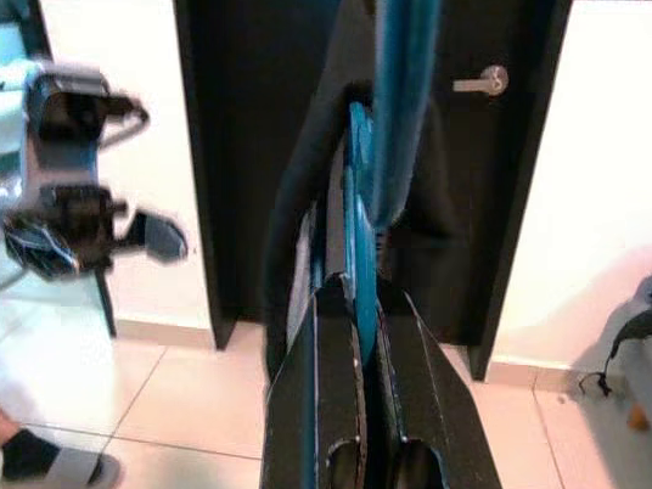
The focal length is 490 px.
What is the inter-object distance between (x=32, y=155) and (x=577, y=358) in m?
1.291

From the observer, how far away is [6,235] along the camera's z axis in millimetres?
309

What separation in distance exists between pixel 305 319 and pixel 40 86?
0.992ft

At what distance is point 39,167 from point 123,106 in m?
0.070

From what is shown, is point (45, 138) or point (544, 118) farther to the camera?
point (544, 118)

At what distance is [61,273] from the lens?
1.028 ft

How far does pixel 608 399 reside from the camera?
126.9cm

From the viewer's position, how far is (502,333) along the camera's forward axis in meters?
1.258

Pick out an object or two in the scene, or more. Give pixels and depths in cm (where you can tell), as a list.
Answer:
- garment (315,181): 12.8 cm
- blue hanger (404,71)

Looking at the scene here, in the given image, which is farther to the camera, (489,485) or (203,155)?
(203,155)

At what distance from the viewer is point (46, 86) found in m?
0.298

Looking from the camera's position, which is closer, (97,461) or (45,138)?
(45,138)

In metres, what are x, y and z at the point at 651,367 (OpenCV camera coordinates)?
(0.683, 0.258, 1.055)

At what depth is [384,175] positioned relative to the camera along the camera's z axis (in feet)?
0.219

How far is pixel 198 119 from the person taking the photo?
107.9 cm

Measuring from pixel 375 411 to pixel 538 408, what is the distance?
1405 millimetres

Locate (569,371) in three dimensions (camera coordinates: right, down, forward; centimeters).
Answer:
(61.9, 32.1, 127.1)

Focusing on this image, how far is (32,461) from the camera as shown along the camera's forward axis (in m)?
1.067
